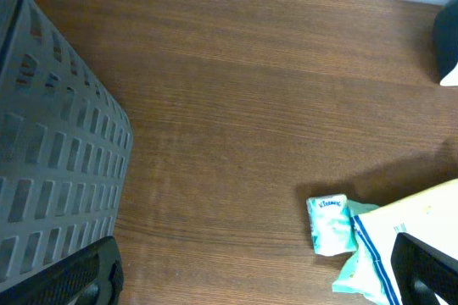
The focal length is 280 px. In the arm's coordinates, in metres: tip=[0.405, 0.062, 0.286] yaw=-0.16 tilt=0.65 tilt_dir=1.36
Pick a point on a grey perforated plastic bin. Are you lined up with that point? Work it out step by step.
Grey perforated plastic bin: pixel (59, 132)
Going straight down, the gripper lands at: (248, 217)
Error right in the image ≈ -0.146 m
Error up in the image ≈ 0.069 m
Image right, in the arm's axes = (cos(yaw), sin(yaw)) = (cos(-0.16), sin(-0.16)) = (0.987, -0.159)
Image up, in the arm's axes = (-sin(yaw), cos(yaw)) = (0.159, 0.987)
Move = error right · image right + error up · image up = -0.146 · (0.987, -0.159) + 0.069 · (0.159, 0.987) = (-0.133, 0.091) m
New position = tip + move = (0.405, 0.062) + (-0.133, 0.091) = (0.272, 0.153) m
Length of the move = √((-0.133)² + 0.091²) = 0.161 m
Lined up (within 0.02 m)? 0.161 ≥ 0.02, so no
